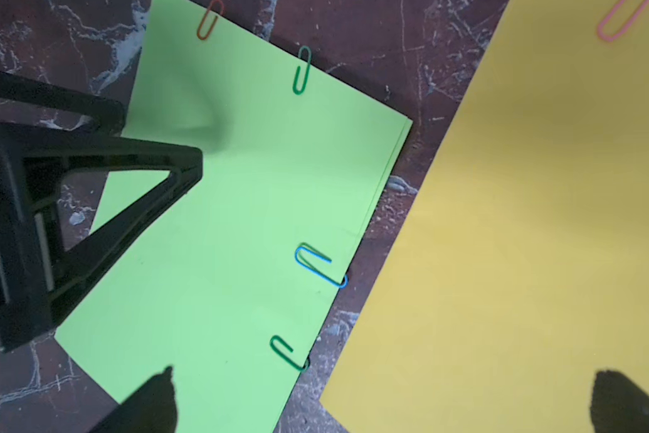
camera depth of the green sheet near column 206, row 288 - 0.222 metres
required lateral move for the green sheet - Left
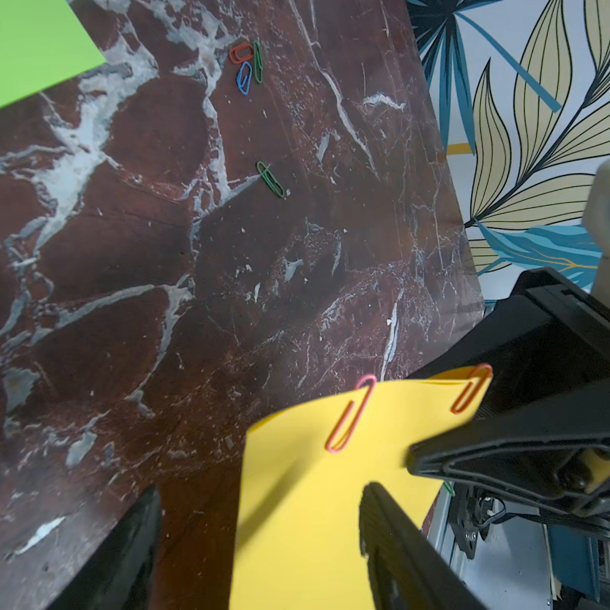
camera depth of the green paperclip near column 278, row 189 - 0.237 metres
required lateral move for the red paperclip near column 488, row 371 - Right
